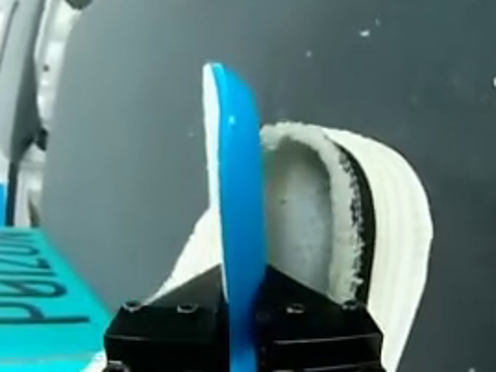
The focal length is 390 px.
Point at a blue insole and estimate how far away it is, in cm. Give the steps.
Location: (230, 178)
Edge pixels: (220, 252), (265, 248)
Apparent size = √((265 - 220)² + (252 - 248)²) = 45 px
Actual size ≈ 1.1 cm
Depth = focal length · actual size / apparent size = 390 · 1.1 / 45 = 9.5 cm
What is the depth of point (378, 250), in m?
0.116
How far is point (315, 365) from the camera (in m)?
0.076
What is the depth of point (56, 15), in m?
1.094
